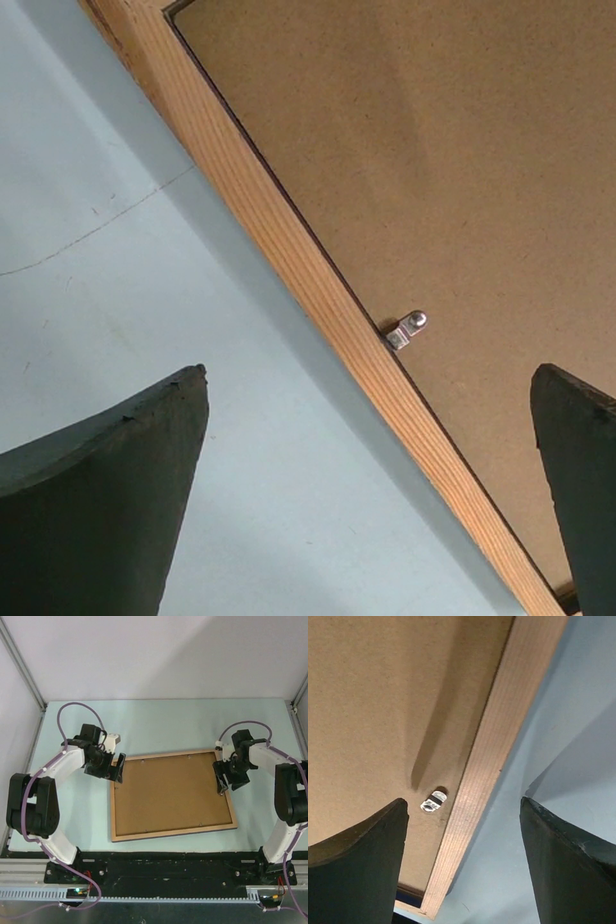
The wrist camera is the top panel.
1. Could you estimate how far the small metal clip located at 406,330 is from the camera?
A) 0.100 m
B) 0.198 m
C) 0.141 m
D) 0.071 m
B
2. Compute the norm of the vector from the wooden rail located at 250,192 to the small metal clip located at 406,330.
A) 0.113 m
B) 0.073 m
B
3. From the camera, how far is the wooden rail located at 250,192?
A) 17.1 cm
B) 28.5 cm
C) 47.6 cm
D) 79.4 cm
A
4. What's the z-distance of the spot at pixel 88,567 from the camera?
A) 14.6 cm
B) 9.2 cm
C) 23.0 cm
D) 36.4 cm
B
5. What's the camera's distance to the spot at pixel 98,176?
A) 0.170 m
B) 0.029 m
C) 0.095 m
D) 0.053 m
A
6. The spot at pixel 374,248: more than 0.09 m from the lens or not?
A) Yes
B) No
A
